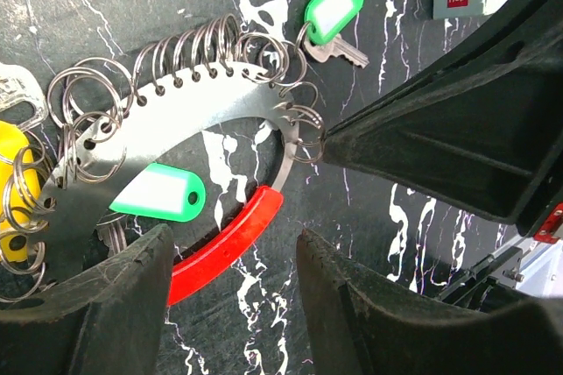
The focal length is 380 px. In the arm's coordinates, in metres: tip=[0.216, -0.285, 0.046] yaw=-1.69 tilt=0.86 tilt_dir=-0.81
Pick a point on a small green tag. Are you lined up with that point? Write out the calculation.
Small green tag: at (162, 194)
Where the gripper would land, going straight down: (199, 217)
Offset right in the image ~ -0.019 m
Offset up in the image ~ 0.014 m
Image right, in the arm's axes = (cos(yaw), sin(yaw)) = (cos(-1.69), sin(-1.69)) = (-0.119, -0.993)
Image up, in the arm's axes = (-sin(yaw), cos(yaw)) = (0.993, -0.119)
Move = offset right * image right + offset up * image up = -0.019 * (-0.119, -0.993) + 0.014 * (0.993, -0.119) = (0.016, 0.017) m
Target = tip + move = (0.216, -0.285) + (0.016, 0.017) = (0.232, -0.268) m
Distance to move = sqrt(0.016**2 + 0.017**2) = 0.023 m
Lined up (within 0.02 m)? 0.023 >= 0.02, so no
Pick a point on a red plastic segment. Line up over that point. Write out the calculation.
Red plastic segment: at (200, 268)
Where the gripper would land, going straight down: (199, 217)
Offset right in the image ~ -0.001 m
Offset up in the image ~ -0.024 m
Image right, in the arm's axes = (cos(yaw), sin(yaw)) = (cos(-1.69), sin(-1.69)) = (-0.119, -0.993)
Image up, in the arm's axes = (-sin(yaw), cos(yaw)) = (0.993, -0.119)
Move = offset right * image right + offset up * image up = -0.001 * (-0.119, -0.993) + (-0.024) * (0.993, -0.119) = (-0.024, 0.004) m
Target = tip + move = (0.216, -0.285) + (-0.024, 0.004) = (0.192, -0.281) m
Distance to move = sqrt((-0.024)**2 + 0.004**2) = 0.024 m
Already lined up (within 0.02 m)? 0.024 >= 0.02, so no
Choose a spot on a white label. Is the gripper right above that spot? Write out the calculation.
White label: at (334, 8)
Where the gripper would land, going straight down: (199, 217)
Offset right in the image ~ 0.078 m
Offset up in the image ~ 0.096 m
Image right, in the arm's axes = (cos(yaw), sin(yaw)) = (cos(-1.69), sin(-1.69)) = (-0.119, -0.993)
Image up, in the arm's axes = (-sin(yaw), cos(yaw)) = (0.993, -0.119)
Move = offset right * image right + offset up * image up = 0.078 * (-0.119, -0.993) + 0.096 * (0.993, -0.119) = (0.086, -0.089) m
Target = tip + move = (0.216, -0.285) + (0.086, -0.089) = (0.302, -0.374) m
Distance to move = sqrt(0.086**2 + (-0.089)**2) = 0.124 m
Lined up (within 0.02 m)? 0.124 >= 0.02, so no
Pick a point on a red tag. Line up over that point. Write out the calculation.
Red tag: at (455, 2)
Where the gripper would land, going straight down: (199, 217)
Offset right in the image ~ 0.174 m
Offset up in the image ~ 0.109 m
Image right, in the arm's axes = (cos(yaw), sin(yaw)) = (cos(-1.69), sin(-1.69)) = (-0.119, -0.993)
Image up, in the arm's axes = (-sin(yaw), cos(yaw)) = (0.993, -0.119)
Move = offset right * image right + offset up * image up = 0.174 * (-0.119, -0.993) + 0.109 * (0.993, -0.119) = (0.088, -0.186) m
Target = tip + move = (0.216, -0.285) + (0.088, -0.186) = (0.304, -0.471) m
Distance to move = sqrt(0.088**2 + (-0.186)**2) = 0.206 m
Already lined up (within 0.02 m)? 0.206 >= 0.02, so no
